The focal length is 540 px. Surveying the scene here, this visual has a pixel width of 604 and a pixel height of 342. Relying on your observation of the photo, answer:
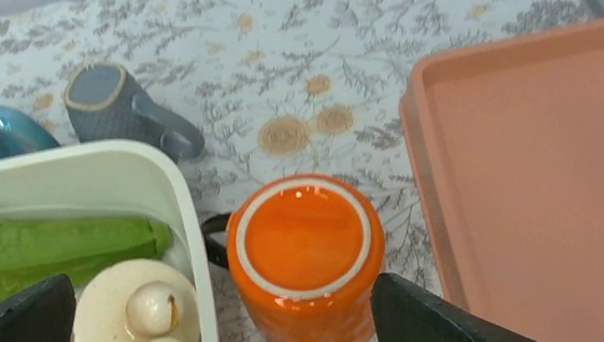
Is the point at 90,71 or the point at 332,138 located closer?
the point at 90,71

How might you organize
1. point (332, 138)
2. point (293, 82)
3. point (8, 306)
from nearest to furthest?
point (8, 306), point (332, 138), point (293, 82)

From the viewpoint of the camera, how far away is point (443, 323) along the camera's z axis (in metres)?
0.107

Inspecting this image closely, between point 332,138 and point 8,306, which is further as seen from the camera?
point 332,138

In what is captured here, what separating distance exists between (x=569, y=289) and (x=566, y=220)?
0.146 feet

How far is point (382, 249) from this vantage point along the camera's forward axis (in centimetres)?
27.8

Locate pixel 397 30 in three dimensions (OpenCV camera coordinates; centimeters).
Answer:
(7.6, -11.5, 47.3)

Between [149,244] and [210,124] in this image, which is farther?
[210,124]

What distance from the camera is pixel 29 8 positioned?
1.833ft

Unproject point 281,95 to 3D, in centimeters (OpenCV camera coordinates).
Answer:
(-1.9, -6.1, 44.9)

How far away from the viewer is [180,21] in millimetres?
514

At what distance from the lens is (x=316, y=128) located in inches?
16.76

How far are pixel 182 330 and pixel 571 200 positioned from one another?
0.822ft

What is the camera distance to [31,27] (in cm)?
53.9

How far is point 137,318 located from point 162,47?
296 millimetres

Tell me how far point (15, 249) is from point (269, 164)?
191 mm

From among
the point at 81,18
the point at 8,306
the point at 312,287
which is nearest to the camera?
the point at 8,306

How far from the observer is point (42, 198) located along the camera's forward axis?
353 millimetres

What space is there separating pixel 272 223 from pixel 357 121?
6.38 inches

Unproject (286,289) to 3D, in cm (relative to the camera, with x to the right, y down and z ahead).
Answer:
(-0.8, 5.9, 26.6)

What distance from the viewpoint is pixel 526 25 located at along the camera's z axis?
1.506 feet

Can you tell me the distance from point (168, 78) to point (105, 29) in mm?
107

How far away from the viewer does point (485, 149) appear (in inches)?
14.96
